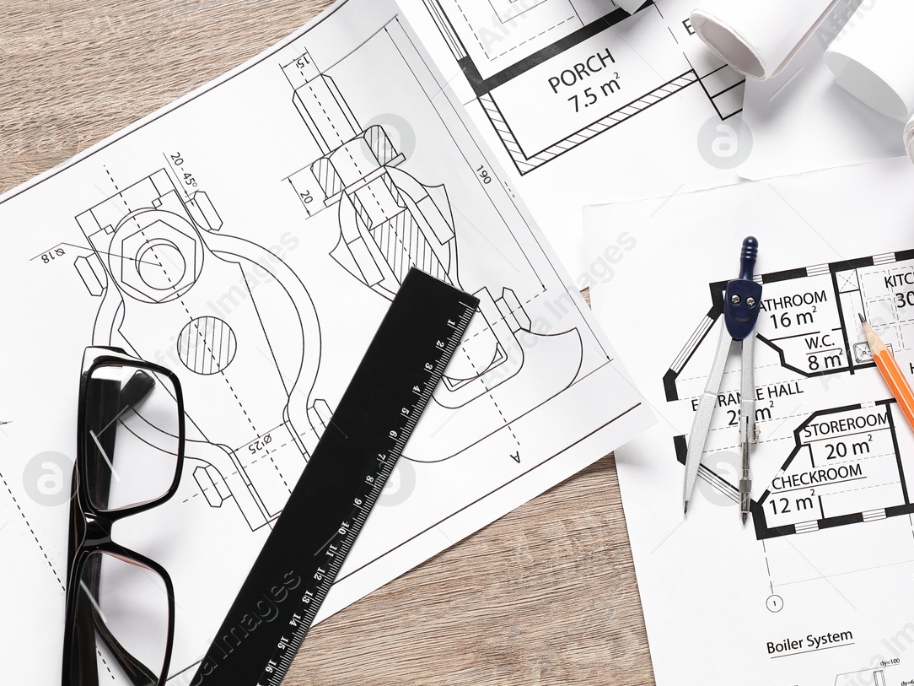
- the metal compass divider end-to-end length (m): 0.110
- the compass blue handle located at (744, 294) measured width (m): 0.014
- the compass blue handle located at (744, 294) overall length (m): 0.041
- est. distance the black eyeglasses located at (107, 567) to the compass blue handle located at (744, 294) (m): 0.269
